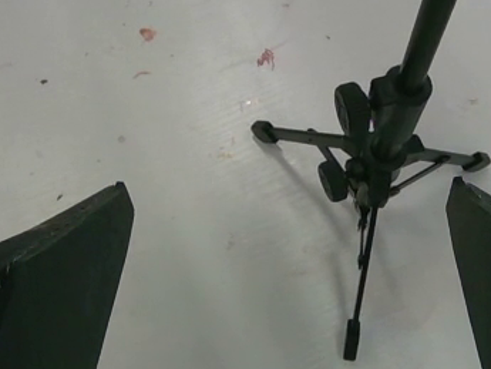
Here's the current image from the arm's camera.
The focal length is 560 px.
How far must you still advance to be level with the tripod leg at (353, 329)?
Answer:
3.7 centimetres.
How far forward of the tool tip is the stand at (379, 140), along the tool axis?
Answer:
6.8 centimetres.
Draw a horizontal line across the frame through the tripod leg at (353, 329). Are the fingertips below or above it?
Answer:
Above.
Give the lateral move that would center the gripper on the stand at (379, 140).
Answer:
Right 3.6 centimetres.
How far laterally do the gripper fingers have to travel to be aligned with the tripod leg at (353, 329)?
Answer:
Right 3.1 centimetres.
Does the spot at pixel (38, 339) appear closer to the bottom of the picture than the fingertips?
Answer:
Yes.
